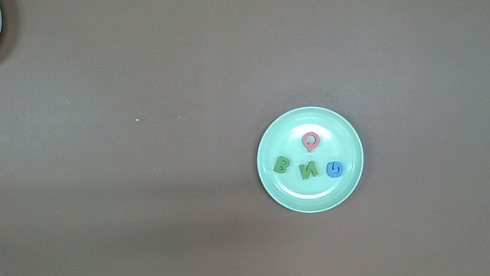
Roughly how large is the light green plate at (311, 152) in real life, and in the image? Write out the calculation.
Actual size ≈ 19.7 cm
Edge pixels: (310, 107), (310, 212)
Apparent size = 212 - 107 = 105 px
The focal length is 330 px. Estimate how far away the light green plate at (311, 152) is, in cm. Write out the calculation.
Distance from the camera = focal length × actual size / apparent size = 330 × 19.7 / 105 = 61.9 cm
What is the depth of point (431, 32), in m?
0.614
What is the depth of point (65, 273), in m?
0.675
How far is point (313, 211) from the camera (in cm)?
63.3
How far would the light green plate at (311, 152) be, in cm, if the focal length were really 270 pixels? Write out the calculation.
Distance from the camera = focal length × actual size / apparent size = 270 × 19.7 / 105 = 50.7 cm
